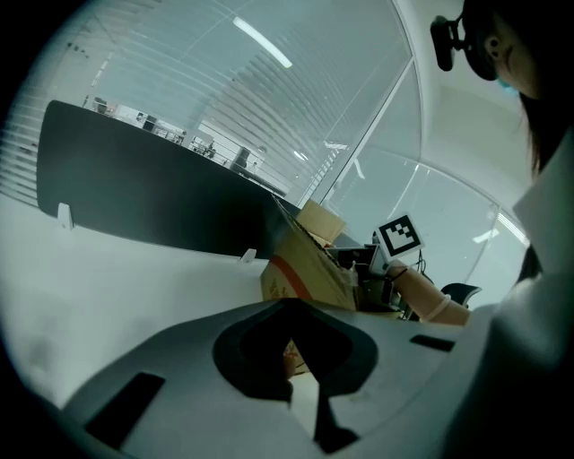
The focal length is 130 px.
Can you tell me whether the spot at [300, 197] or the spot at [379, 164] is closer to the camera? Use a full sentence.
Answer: Between the spot at [379, 164] and the spot at [300, 197], the nearer to the camera turns out to be the spot at [300, 197].
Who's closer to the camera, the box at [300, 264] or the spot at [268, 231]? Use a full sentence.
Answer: When the box at [300, 264] and the spot at [268, 231] are compared by distance to the camera, the closer is the box at [300, 264].
